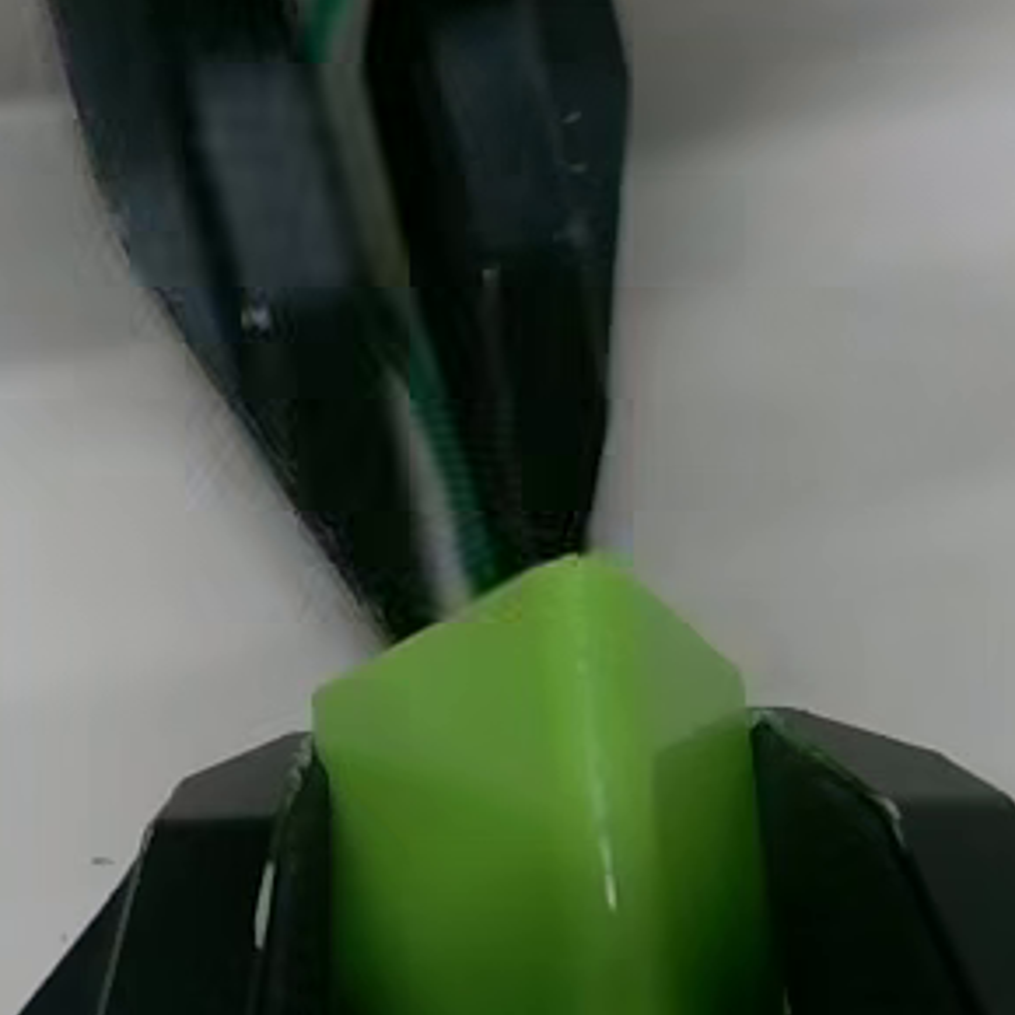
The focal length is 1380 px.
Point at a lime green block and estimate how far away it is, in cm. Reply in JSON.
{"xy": [544, 834], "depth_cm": 7.9}
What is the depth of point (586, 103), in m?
0.101
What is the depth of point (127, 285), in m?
0.118
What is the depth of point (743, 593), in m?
0.108
